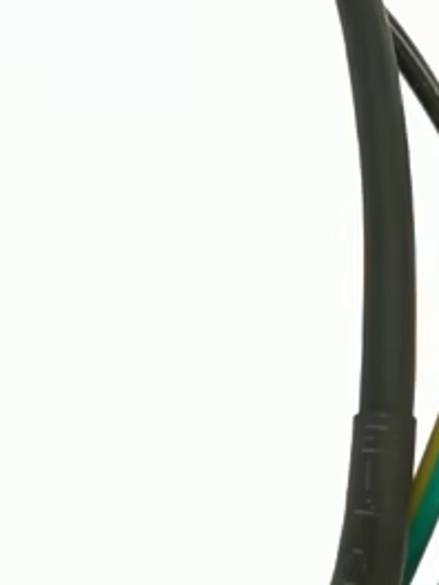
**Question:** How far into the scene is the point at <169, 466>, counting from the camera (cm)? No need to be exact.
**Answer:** 40

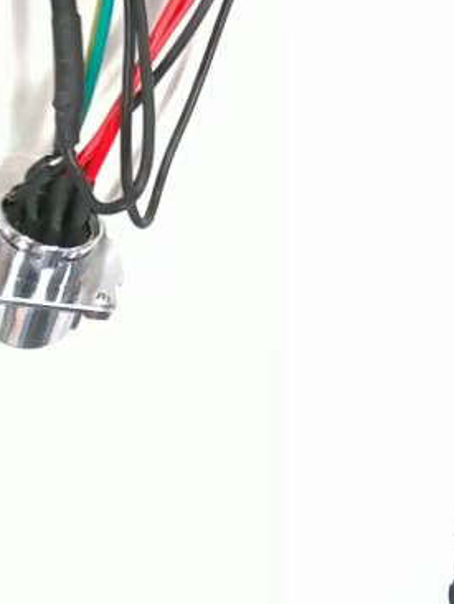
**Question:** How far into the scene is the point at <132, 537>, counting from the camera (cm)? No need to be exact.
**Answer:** 20

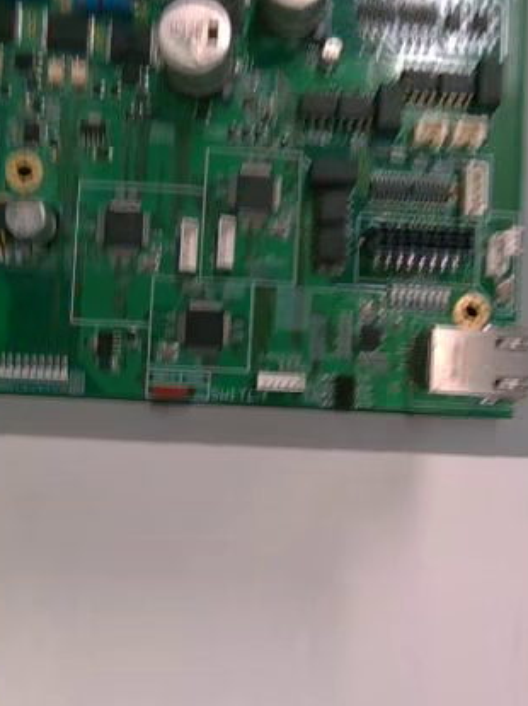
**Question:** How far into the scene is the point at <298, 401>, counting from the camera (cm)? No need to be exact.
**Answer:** 18

